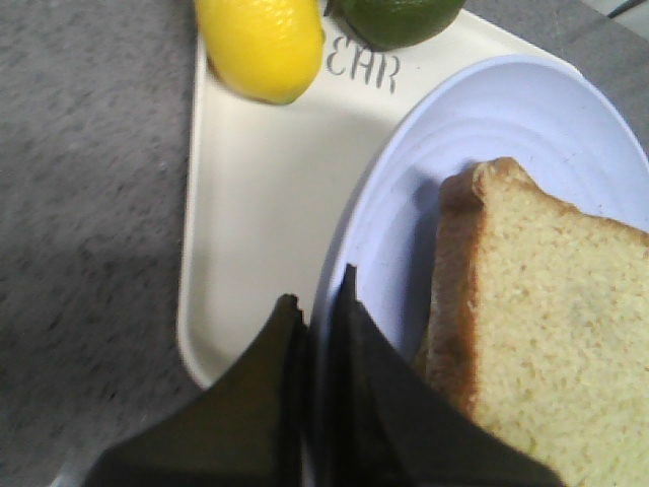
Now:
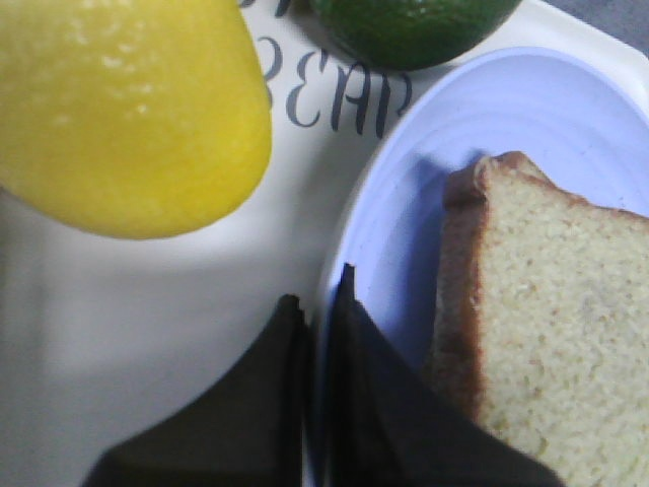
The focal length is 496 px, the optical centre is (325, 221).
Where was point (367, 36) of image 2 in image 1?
[372, 25]
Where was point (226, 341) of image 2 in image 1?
[293, 170]
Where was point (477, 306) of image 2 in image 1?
moved
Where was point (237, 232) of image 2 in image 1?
[300, 120]
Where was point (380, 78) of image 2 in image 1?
[380, 56]
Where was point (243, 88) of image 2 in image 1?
[315, 27]
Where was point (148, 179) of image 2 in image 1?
[276, 58]
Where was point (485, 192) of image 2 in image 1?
moved
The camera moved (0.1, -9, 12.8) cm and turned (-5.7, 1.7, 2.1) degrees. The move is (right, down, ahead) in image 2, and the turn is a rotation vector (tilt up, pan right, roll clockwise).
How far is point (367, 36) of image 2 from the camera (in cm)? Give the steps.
Match in image 1: (372, 25)
Lens distortion: small
With the camera's turn undone = (372, 25) rotated by (5.7, -1.7, -2.1) degrees = (351, -35)
Disparity in y = -35 - 36 = -71 px
Pixels from centre = -35 - 221 = -256 px
Depth = (focal length * move down - pixels from centre * move ahead) / disparity = (496 * (-9) - (-256) * 12.8) / (-71) = (-4464 - (-3276.8)) / (-71) = -1187.2 / (-71) = 16.7 cm
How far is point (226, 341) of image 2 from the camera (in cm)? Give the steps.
Match in image 1: (293, 170)
Lens distortion: small
With the camera's turn undone = (293, 170) rotated by (5.7, -1.7, -2.1) degrees = (275, 121)
Disparity in y = 121 - 341 = -220 px
Pixels from centre = 121 - 221 = -100 px
Depth = (focal length * move down - pixels from centre * move ahead) / disparity = (496 * (-9) - (-100) * 12.8) / (-220) = (-4464 - (-1280)) / (-220) = -3184 / (-220) = 14.5 cm
